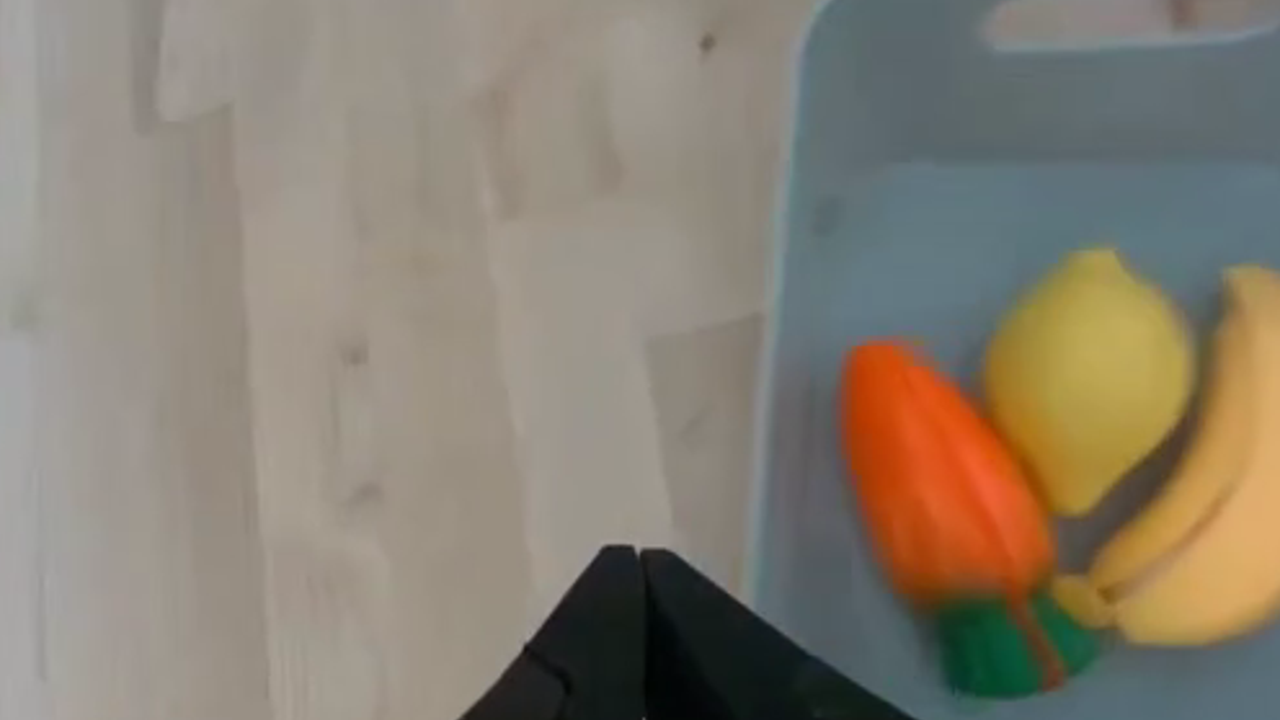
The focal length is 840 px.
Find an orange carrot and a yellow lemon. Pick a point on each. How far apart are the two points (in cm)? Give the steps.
Orange carrot: at (948, 501), depth ≈ 19.4 cm
Yellow lemon: at (1085, 372), depth ≈ 18.4 cm
Offset across the image ≈ 3.9 cm
Depth offset = 19.4 - 18.4 = 1.0 cm
Total distance = √(offset across the image² + depth offset²) = √(3.9² + 1.0²) = 4.0 cm
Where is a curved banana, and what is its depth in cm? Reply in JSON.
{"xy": [1240, 473], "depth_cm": 18.1}
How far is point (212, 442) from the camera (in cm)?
29.4
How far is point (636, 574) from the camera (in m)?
0.096
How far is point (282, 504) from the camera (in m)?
0.282
